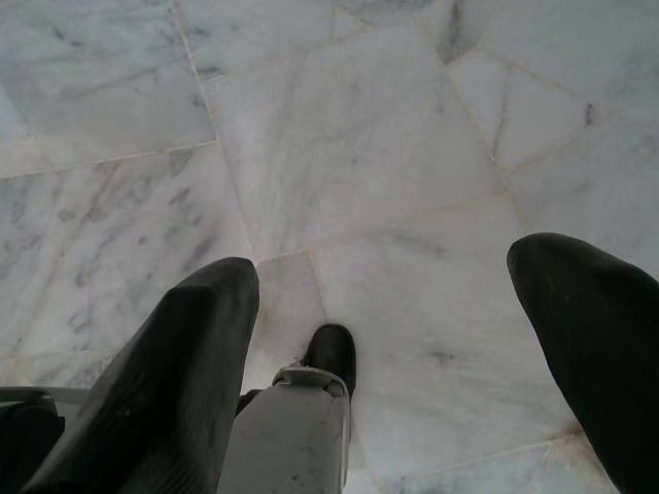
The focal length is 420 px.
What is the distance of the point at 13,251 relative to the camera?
0.707 meters

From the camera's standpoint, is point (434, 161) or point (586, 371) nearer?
point (586, 371)

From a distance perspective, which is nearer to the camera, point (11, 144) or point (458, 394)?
point (458, 394)

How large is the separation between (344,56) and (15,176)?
1.950 feet

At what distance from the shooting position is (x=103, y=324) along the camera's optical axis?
685 mm

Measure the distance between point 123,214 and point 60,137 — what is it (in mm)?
177

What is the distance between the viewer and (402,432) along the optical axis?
0.625 meters

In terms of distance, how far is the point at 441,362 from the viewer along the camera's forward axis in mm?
624

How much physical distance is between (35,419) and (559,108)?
0.735m

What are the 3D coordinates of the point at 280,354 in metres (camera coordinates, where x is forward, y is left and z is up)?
(0.653, 0.078, -0.180)

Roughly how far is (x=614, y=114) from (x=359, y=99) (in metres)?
0.386

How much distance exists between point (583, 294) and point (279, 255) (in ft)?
1.979

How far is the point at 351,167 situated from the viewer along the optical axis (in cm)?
66.1

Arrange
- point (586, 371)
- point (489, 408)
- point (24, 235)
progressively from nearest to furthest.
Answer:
point (586, 371) < point (489, 408) < point (24, 235)

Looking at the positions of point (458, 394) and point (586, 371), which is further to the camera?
point (458, 394)

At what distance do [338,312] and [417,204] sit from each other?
0.682 feet

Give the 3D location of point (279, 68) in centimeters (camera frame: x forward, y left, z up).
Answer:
(67.9, 8.3, 27.9)

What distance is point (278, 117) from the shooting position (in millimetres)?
675

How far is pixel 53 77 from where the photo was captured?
28.06 inches

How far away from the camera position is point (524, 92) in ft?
2.108

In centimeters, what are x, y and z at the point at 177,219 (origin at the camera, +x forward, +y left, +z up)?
(68.1, 25.0, 3.3)

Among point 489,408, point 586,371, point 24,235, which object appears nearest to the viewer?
point 586,371

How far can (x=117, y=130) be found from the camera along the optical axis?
0.697 metres
